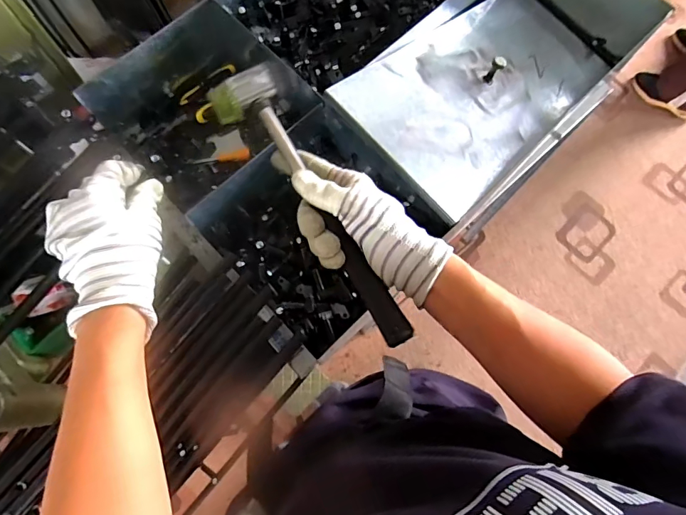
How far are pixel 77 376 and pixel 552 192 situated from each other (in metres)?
1.464

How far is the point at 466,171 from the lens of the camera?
478 mm

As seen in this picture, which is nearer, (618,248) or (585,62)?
(585,62)

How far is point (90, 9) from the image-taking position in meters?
1.380

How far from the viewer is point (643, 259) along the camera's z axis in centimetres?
141.3

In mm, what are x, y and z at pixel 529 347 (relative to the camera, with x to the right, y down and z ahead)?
(135, 65, 317)

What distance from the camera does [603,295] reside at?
1377 mm

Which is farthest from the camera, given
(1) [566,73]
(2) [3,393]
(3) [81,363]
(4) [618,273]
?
(4) [618,273]

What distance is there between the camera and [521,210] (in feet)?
4.676

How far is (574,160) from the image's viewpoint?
4.799 ft

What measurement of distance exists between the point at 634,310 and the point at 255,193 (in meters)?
1.337

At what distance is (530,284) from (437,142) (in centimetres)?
104.0

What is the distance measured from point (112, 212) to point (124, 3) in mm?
1122

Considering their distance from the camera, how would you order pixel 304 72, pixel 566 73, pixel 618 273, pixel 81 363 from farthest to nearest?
1. pixel 618 273
2. pixel 566 73
3. pixel 304 72
4. pixel 81 363

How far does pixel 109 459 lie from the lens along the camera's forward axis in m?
0.267

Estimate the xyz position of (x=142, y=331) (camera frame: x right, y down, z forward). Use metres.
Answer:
(-0.147, 0.055, 0.322)

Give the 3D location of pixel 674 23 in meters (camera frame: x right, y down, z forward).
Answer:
(1.287, -0.906, 1.702)

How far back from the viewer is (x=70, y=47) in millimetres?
1320

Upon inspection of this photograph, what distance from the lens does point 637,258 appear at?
141.3 cm

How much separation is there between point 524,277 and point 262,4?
44.71 inches

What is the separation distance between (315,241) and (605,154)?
4.968 ft

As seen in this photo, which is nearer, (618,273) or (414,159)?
(414,159)

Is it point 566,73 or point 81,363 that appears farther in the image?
point 566,73
